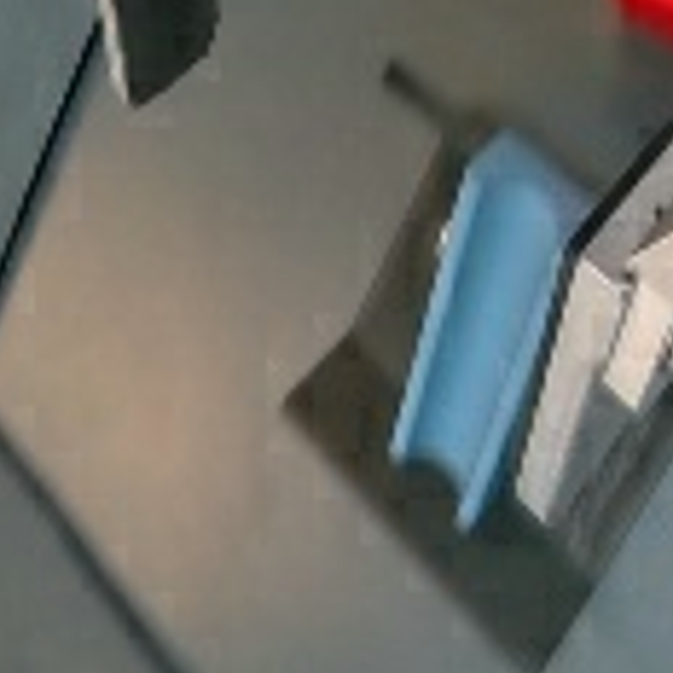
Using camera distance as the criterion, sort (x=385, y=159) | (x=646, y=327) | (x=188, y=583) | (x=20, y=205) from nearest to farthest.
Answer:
(x=646, y=327) → (x=385, y=159) → (x=188, y=583) → (x=20, y=205)

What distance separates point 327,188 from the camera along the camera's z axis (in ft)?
1.244

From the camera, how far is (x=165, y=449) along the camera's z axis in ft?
1.349

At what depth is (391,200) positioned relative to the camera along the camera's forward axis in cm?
36.7

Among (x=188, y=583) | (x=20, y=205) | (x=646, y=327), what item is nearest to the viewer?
(x=646, y=327)

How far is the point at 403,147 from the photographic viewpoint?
36.5cm

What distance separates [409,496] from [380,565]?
44 mm

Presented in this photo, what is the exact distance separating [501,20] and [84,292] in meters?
0.214

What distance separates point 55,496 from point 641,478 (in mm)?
274

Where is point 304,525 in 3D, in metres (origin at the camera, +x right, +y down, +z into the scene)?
(-0.014, 0.060, 0.382)

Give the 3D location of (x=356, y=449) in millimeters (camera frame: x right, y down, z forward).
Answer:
(7, 32, 339)

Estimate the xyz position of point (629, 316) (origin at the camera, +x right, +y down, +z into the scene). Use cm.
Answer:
(3.5, -0.2, 11.0)

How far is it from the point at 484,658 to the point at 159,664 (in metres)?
0.151

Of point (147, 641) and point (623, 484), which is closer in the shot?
point (623, 484)

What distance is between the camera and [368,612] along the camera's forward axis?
0.369 metres

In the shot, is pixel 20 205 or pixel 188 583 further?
pixel 20 205

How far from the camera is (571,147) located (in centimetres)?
33.8

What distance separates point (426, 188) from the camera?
35.4 centimetres

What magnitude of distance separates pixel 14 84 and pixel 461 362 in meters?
0.244

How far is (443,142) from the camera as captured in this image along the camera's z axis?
35.2 centimetres

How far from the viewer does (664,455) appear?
1.040 feet

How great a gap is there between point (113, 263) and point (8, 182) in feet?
0.207

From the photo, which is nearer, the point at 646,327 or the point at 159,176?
the point at 646,327
